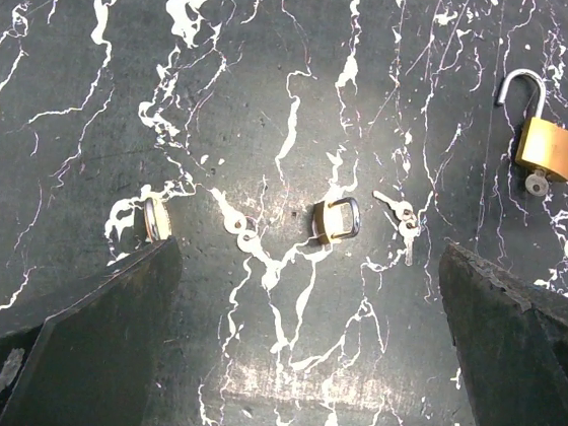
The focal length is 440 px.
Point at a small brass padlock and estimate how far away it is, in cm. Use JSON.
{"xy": [547, 143], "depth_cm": 35.1}
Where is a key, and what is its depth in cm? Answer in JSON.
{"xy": [409, 228], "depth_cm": 33.1}
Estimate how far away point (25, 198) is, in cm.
27.3
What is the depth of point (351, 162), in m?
0.327
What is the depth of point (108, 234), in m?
0.281
